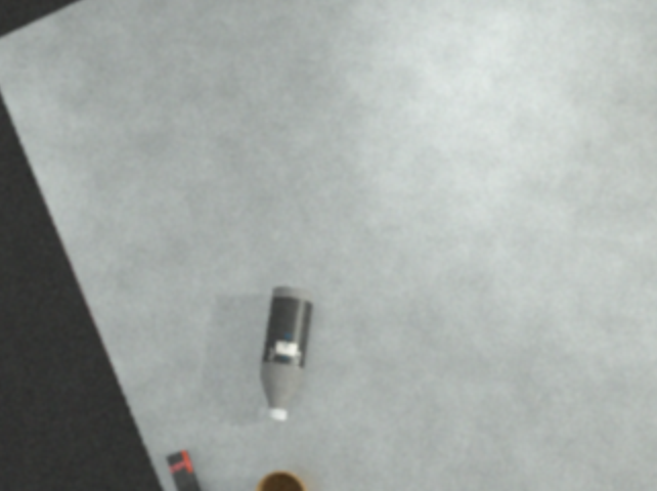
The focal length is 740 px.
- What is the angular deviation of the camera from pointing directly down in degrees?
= 17
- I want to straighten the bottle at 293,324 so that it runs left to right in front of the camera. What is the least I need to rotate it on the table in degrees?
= 82
